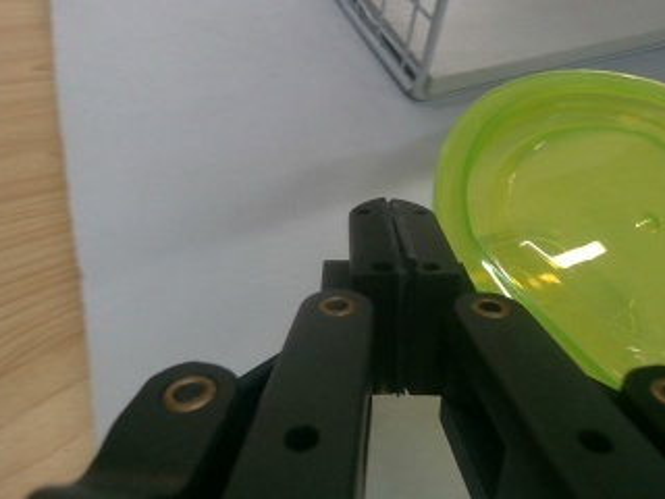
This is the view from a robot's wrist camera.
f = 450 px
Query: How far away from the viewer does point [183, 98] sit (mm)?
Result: 200 mm.
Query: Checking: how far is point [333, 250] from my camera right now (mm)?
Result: 165 mm.
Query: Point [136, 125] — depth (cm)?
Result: 19.0 cm.
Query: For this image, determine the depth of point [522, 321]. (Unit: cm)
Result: 7.3 cm.
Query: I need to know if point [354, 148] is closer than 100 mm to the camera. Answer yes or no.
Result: No.
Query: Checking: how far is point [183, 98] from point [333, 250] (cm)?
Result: 9.9 cm.
